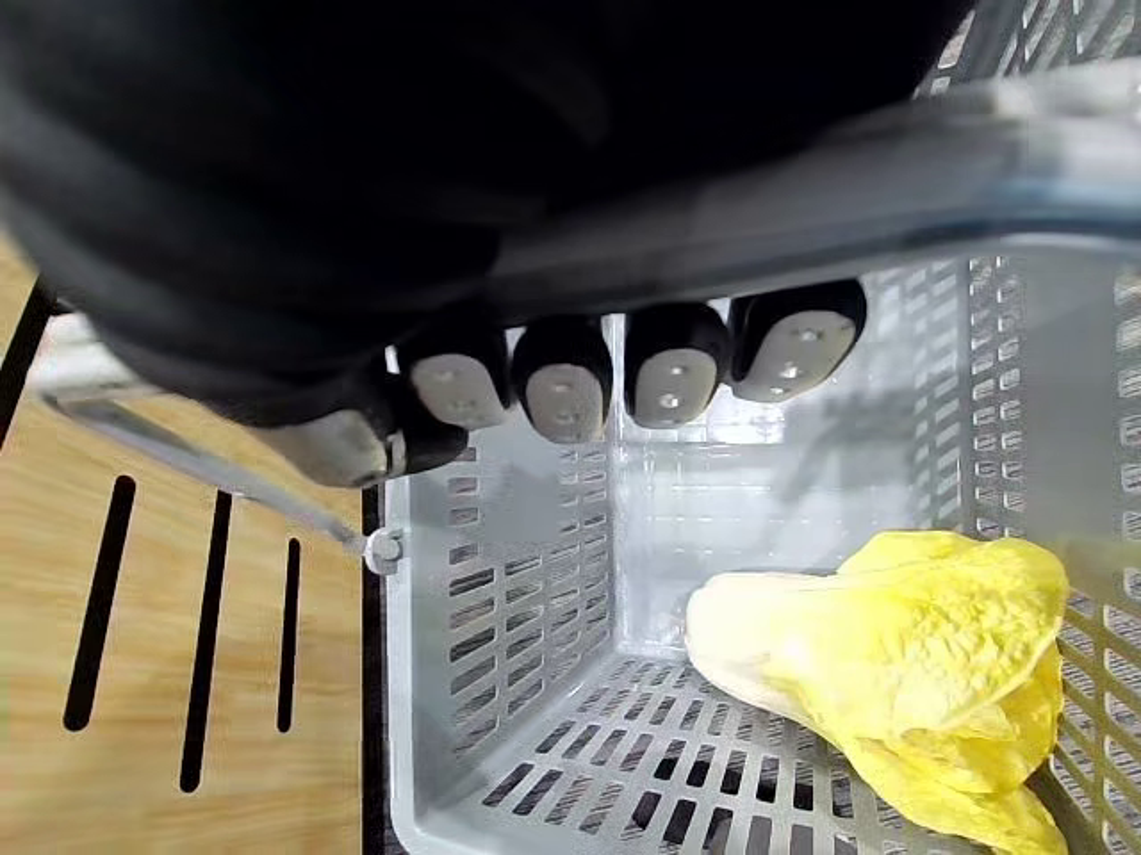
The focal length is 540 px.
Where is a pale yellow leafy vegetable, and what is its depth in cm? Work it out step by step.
Location: (892, 661)
Edge pixels: (875, 794), (877, 534)
Size in the image = sqrt((877 - 875)^2 + (794 - 534)^2) = 260 px
True size: about 11.2 cm
Distance from the camera = focal length * true size / size in the image = 540 * 11.2 / 260 = 23.3 cm
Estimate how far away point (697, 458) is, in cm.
35.3
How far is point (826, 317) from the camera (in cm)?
7.5
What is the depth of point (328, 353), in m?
0.068
